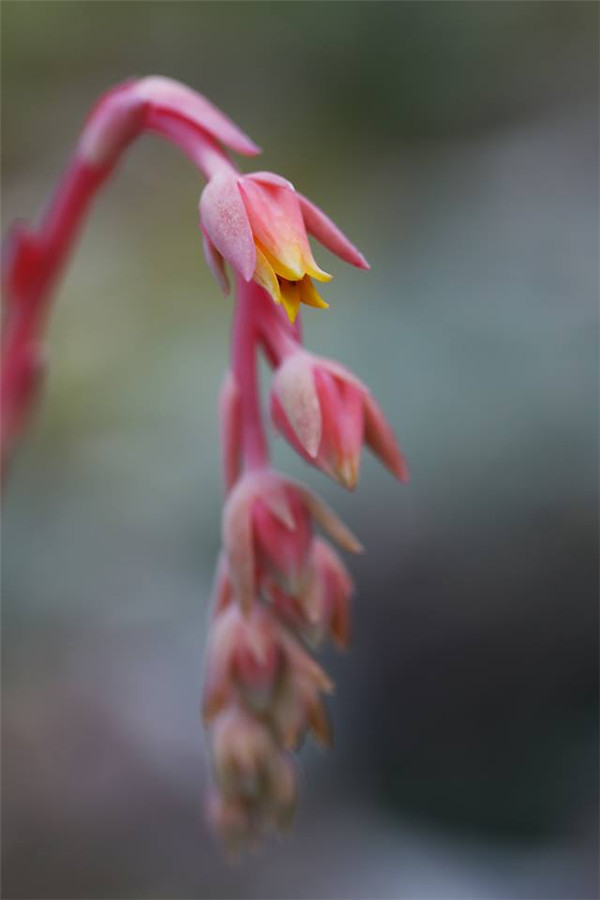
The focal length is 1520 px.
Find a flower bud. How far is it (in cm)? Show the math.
Location: (331, 418)
Endpoints: (279, 366), (405, 480)
Apparent span = √((405 − 279)² + (480 − 366)²) = 170 px
Physical span ≈ 1.5 cm
Depth = focal length × physical span / apparent span = 1520 × 1.5 / 170 = 13.4 cm
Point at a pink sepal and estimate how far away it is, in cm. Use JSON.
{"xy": [228, 223], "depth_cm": 11.9}
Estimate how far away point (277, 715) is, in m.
0.146
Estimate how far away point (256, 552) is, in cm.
14.0
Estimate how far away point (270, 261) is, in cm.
11.9
